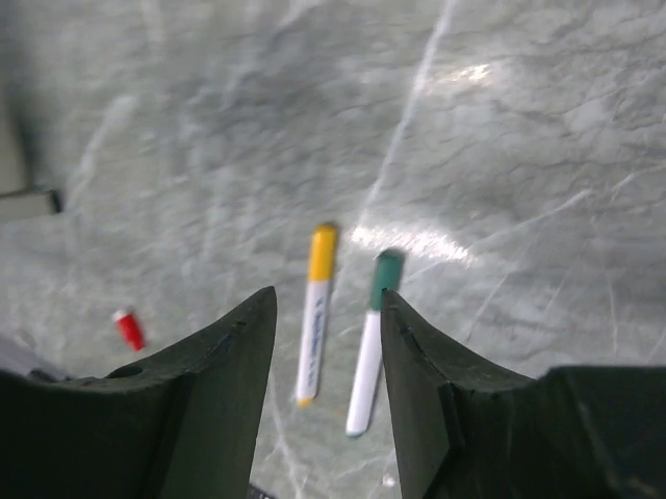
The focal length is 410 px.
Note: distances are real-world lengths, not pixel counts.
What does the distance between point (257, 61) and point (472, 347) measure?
19.2 cm

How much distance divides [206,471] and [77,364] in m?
0.496

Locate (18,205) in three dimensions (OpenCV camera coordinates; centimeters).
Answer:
(-29.0, -3.8, 36.3)

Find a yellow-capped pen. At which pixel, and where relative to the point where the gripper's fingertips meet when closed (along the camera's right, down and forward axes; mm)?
(315, 323), offset (-10, 27, 97)

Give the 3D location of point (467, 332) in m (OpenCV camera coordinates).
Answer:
(0.063, 0.042, 0.203)

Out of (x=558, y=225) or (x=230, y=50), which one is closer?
(x=558, y=225)

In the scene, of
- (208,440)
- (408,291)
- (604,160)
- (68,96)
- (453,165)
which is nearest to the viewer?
(208,440)

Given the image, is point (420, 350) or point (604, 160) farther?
point (604, 160)

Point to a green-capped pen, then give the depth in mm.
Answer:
(372,348), 232 mm

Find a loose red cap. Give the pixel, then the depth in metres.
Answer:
(128,330), 0.365 metres

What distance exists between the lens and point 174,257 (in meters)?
0.315

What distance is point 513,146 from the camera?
0.558 ft

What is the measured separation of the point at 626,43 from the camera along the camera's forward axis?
142 millimetres

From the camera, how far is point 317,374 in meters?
0.263

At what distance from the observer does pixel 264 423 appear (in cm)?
31.1

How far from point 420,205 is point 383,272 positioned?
0.132 ft

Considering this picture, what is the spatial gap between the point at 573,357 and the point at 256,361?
143mm

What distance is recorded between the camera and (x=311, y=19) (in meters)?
0.203

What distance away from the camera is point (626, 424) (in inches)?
1.24

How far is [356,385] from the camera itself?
0.795 feet
